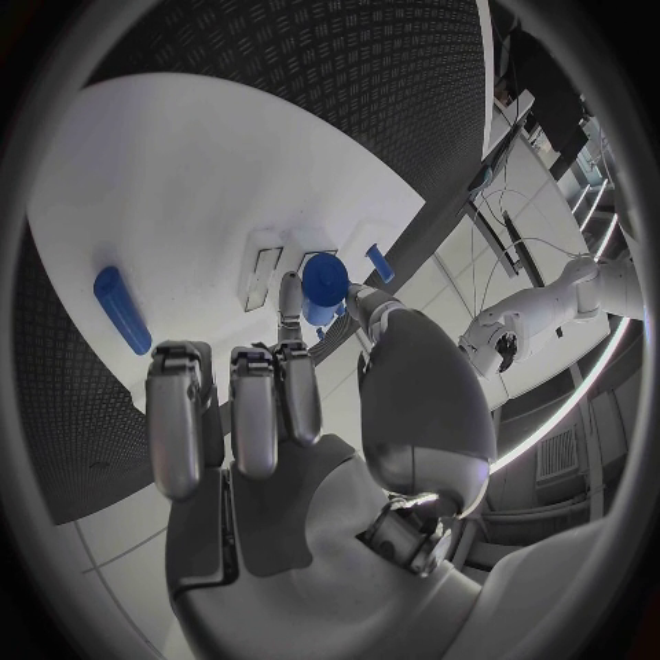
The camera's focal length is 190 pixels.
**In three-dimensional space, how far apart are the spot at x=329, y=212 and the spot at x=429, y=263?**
Approx. 135.0 cm

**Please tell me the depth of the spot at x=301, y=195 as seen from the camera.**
Approx. 11.0 cm

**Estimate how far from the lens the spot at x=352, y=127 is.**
Approx. 9.1 cm

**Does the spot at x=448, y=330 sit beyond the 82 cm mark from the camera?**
Yes

